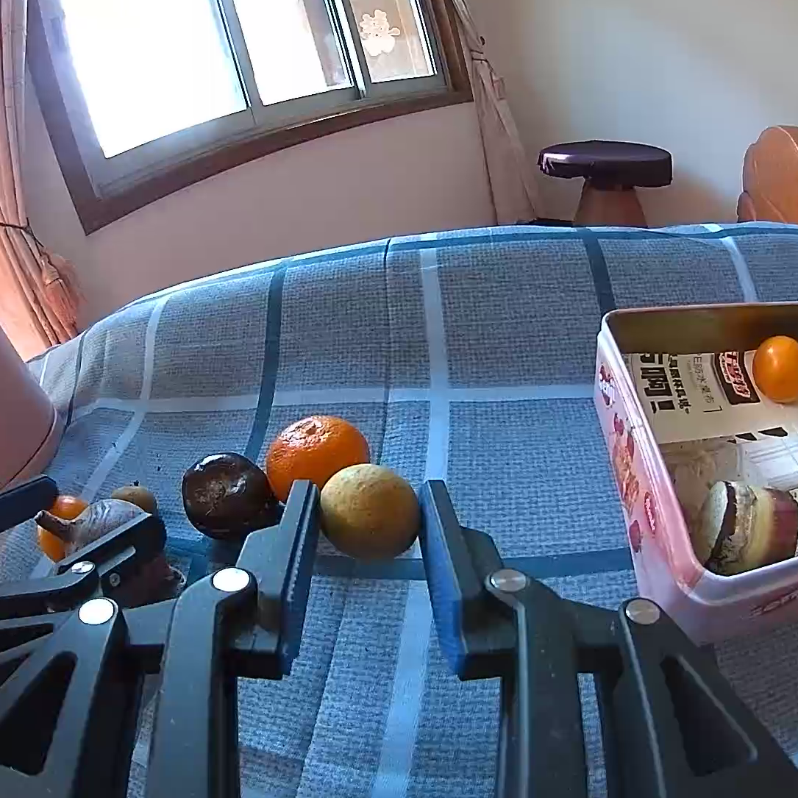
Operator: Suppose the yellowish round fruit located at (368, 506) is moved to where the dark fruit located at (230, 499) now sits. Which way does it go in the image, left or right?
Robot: left
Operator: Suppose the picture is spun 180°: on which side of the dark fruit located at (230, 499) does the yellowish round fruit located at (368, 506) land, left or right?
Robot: left
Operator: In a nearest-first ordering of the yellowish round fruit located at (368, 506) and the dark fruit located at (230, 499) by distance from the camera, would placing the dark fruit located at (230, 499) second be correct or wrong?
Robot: correct
